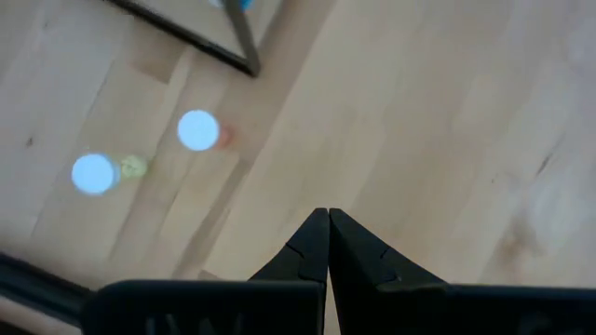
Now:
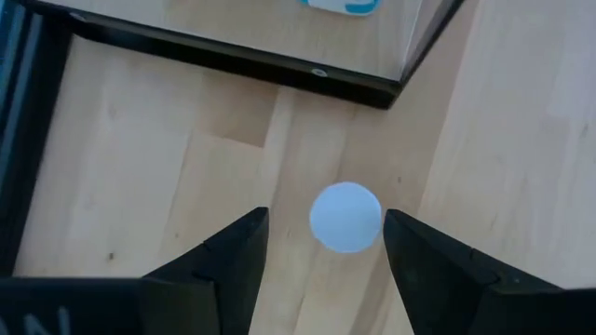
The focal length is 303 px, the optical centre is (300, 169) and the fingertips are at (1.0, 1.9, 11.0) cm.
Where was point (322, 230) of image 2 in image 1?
[186, 138]
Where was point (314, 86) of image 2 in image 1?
[209, 50]
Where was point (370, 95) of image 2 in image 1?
[243, 65]
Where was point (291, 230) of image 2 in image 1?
[175, 145]
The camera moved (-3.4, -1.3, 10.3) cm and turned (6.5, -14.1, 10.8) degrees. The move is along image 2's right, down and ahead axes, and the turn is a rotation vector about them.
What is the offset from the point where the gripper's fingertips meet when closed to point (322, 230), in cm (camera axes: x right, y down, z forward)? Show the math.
In image 1: (186, 138)
Lens distortion: small
With the camera's turn undone = (186, 138) rotated by (-6.5, 14.1, -10.8) degrees = (265, 187)
Shift in x = 265 - 322 = -57 px
Pixels from centre = 265 - 300 = -35 px
Depth = (focal length · move right - pixels from centre · move ahead) / shift = (303 · (-3.4) - (-35) · 10.3) / (-57) = (-1030.2 - (-360.5)) / (-57) = -669.7 / (-57) = 11.7 cm
Right of the camera = (x - centre x) · depth / focal length = (322 - 300) · 11.7 / 303 = 0.8 cm
Down from the camera = (y - centre y) · depth / focal length = (230 - 169) · 11.7 / 303 = 2.4 cm
From the fingertips = (right, down, depth) - fingertips = (0.8, 2.4, 11.7) - (1.0, 1.9, 11.0) = (-0.2, 0.5, 0.7) cm
Would the fingertips close on that exact spot? maybe
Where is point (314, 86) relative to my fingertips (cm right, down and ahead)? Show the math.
In image 1: (209, 50)
Lens distortion: small
With the camera's turn undone = (209, 50) rotated by (-6.5, 14.1, -10.8) degrees = (272, 103)
Shift in x = 272 - 314 = -42 px
Pixels from centre = 272 - 300 = -28 px
Depth = (focal length · move right - pixels from centre · move ahead) / shift = (303 · (-3.4) - (-28) · 10.3) / (-42) = (-1030.2 - (-288.4)) / (-42) = -741.8 / (-42) = 17.7 cm
Right of the camera = (x - centre x) · depth / focal length = (314 - 300) · 17.7 / 303 = 0.8 cm
Down from the camera = (y - centre y) · depth / focal length = (86 - 169) · 17.7 / 303 = -4.8 cm
From the fingertips = (right, down, depth) - fingertips = (0.8, -4.8, 17.7) - (1.0, 1.9, 11.0) = (-0.2, -6.7, 6.7) cm
Would the fingertips close on that exact spot? no
